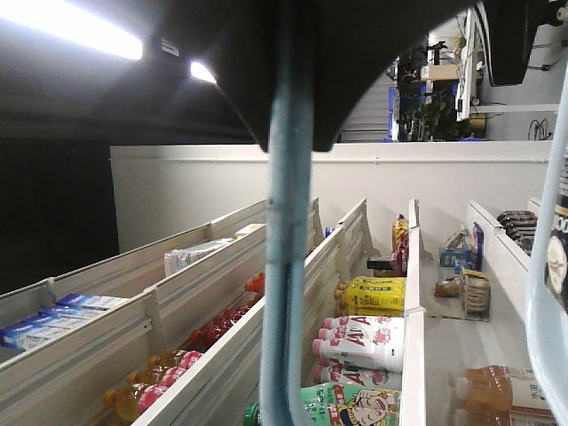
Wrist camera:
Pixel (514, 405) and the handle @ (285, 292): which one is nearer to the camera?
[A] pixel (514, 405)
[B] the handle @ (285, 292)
[B] the handle @ (285, 292)
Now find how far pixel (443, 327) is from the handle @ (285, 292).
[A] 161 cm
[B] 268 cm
[A] 161 cm
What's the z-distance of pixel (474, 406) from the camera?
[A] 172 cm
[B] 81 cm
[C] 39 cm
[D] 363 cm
[B] 81 cm
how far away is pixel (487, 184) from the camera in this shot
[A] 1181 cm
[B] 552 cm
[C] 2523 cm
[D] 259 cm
[D] 259 cm
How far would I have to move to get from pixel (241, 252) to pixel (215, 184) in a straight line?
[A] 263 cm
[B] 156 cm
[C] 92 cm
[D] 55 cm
[B] 156 cm
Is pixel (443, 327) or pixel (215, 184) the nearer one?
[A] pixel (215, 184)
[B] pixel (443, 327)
[B] pixel (443, 327)
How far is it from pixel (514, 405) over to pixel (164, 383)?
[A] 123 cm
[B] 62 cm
[B] 62 cm
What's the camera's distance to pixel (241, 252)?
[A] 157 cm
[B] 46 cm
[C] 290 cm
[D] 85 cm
[A] 157 cm
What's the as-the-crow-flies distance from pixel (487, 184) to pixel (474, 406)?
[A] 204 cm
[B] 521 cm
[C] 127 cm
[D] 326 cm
[A] 204 cm
